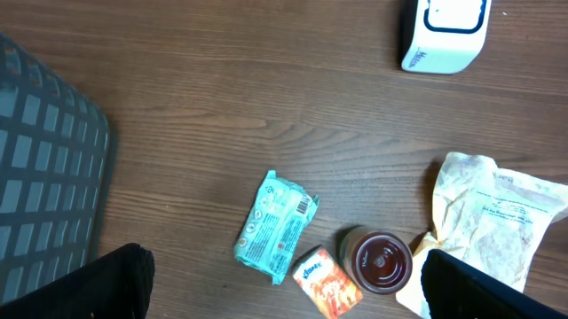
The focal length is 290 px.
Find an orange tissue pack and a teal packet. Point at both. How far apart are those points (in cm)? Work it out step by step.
Orange tissue pack: at (327, 282), depth ~ 34.5 cm
Teal packet: at (275, 226), depth ~ 36.0 cm
Gap across the image ~ 8.9 cm
Depth gap = 36.0 - 34.5 = 1.5 cm
Total distance = sqrt(gap across the image**2 + depth gap**2) = sqrt(8.9**2 + 1.5**2) = 9.0 cm
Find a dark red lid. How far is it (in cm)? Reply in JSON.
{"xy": [380, 259], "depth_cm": 29.6}
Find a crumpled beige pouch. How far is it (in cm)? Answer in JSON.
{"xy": [497, 226], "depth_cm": 32.9}
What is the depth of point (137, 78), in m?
0.418
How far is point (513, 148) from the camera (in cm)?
39.8
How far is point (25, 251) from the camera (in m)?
0.250
